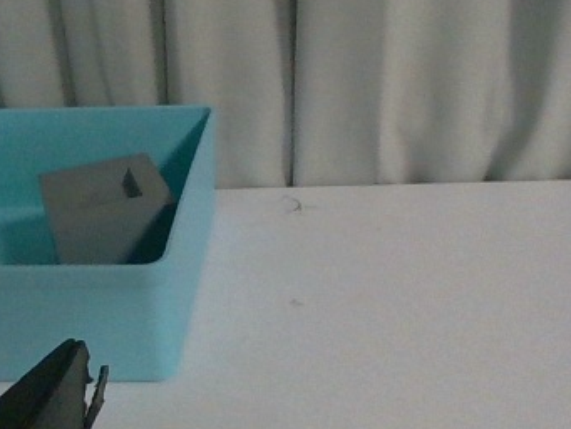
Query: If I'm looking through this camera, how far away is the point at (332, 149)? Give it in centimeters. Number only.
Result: 64.5
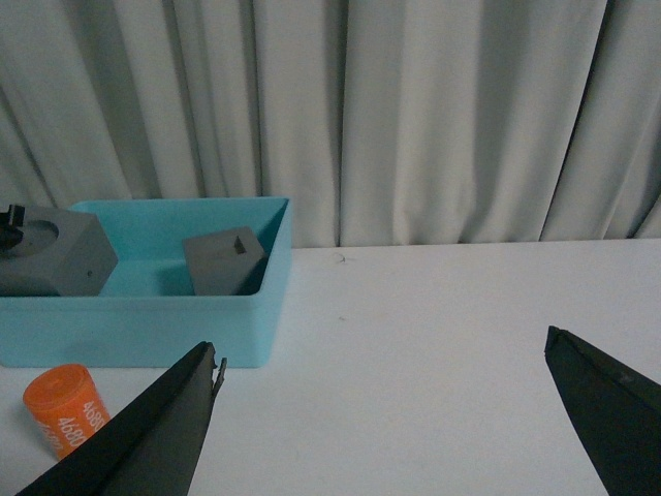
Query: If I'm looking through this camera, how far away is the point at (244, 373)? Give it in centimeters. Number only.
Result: 44.5
